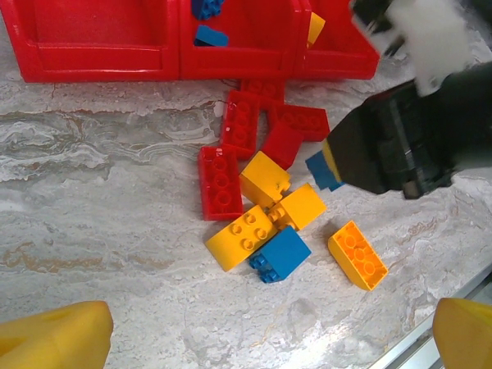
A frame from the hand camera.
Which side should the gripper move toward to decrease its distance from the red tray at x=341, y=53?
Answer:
right
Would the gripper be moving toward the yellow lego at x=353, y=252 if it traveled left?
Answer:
nope
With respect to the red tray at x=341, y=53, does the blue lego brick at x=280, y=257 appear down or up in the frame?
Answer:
down
